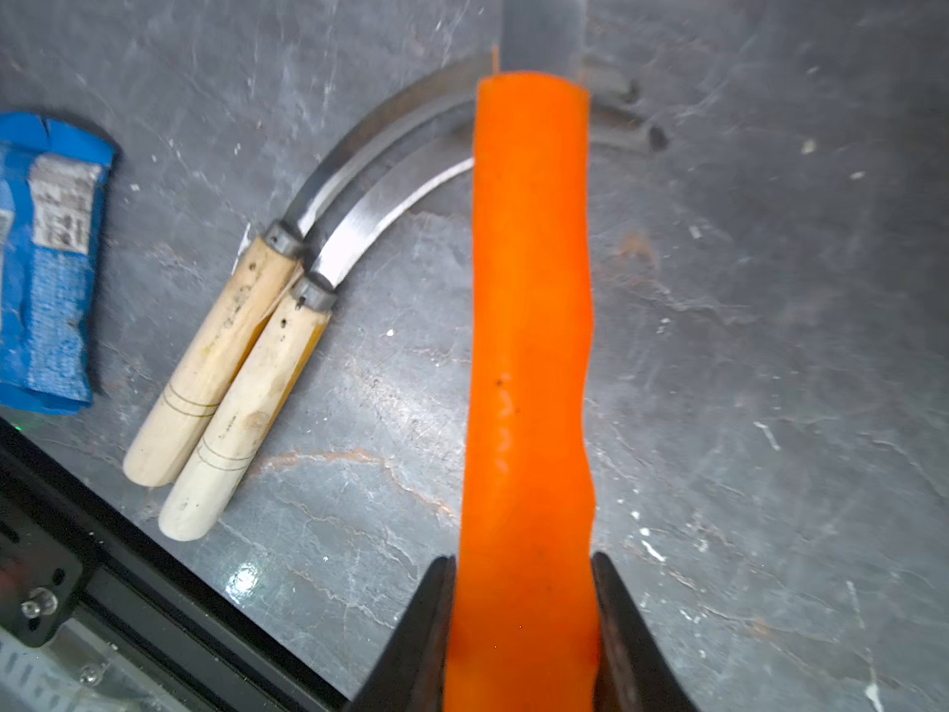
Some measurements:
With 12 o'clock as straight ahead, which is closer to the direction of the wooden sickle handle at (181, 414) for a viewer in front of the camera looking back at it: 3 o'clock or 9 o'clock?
3 o'clock
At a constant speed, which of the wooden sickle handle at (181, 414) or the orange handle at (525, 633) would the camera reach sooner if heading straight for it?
The orange handle
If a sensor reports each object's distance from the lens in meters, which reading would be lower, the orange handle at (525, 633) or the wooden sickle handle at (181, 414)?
The orange handle
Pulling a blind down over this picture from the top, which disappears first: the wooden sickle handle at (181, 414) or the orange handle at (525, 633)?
The wooden sickle handle
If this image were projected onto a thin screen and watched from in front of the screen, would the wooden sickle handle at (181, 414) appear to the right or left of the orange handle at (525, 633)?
Left
